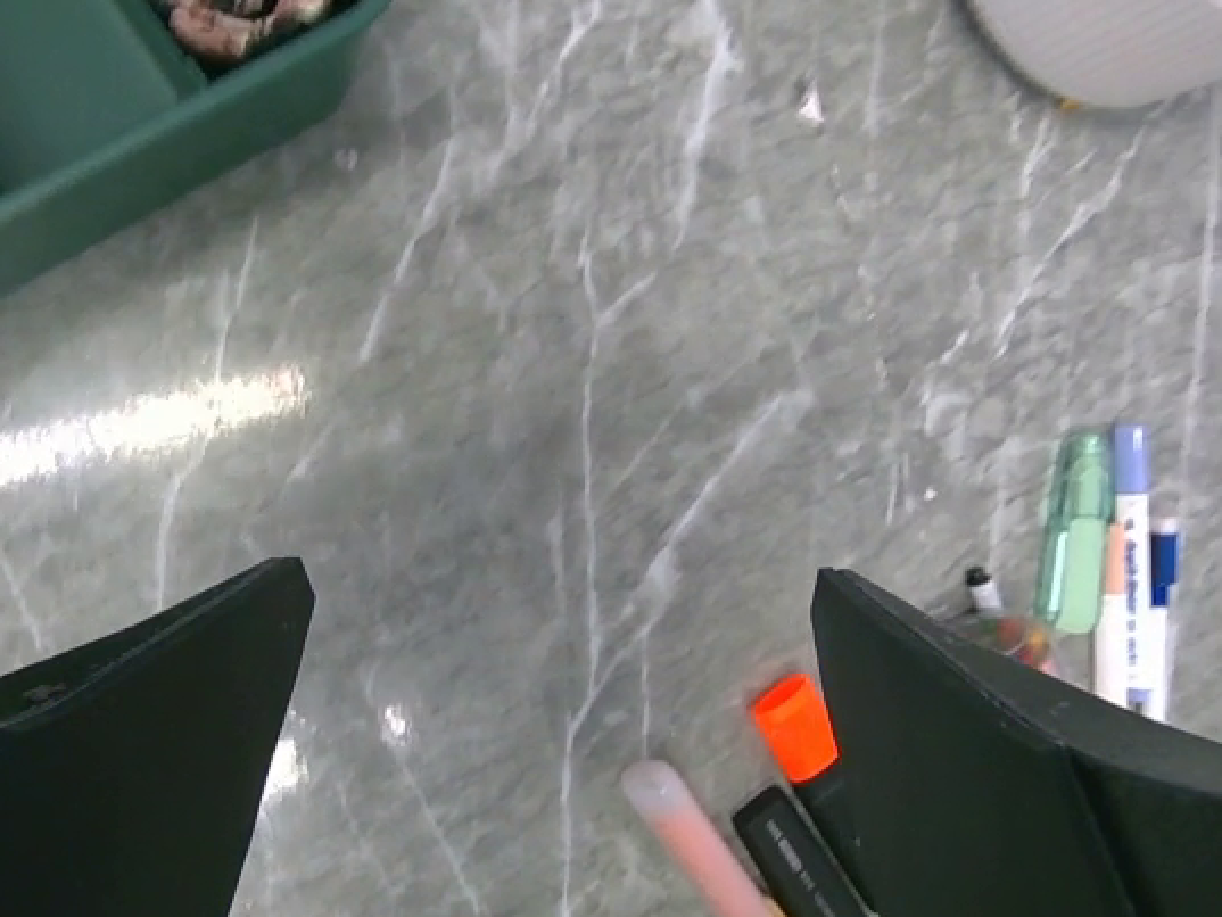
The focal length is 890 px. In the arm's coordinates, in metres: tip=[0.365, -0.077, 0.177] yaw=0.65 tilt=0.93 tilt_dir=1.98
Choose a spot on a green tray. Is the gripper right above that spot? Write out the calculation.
Green tray: pixel (1, 42)
Spot straight below the gripper: (433, 536)
Gap right in the picture ≈ -0.131 m
Gap up in the picture ≈ 0.147 m
Picture right, in the arm's axes = (cos(yaw), sin(yaw)) = (cos(0.65), sin(0.65)) = (0.796, 0.605)
Picture up, in the arm's axes = (-sin(yaw), cos(yaw)) = (-0.605, 0.796)
Move = gap right × picture right + gap up × picture up = -0.131 × (0.796, 0.605) + 0.147 × (-0.605, 0.796) = (-0.193, 0.038) m
Goal = tip + move = (0.365, -0.077) + (-0.193, 0.038) = (0.172, -0.039) m
Distance to move = √((-0.193)² + 0.038²) = 0.197 m
Lined up (within 0.02 m)? 0.197 ≥ 0.02, so no
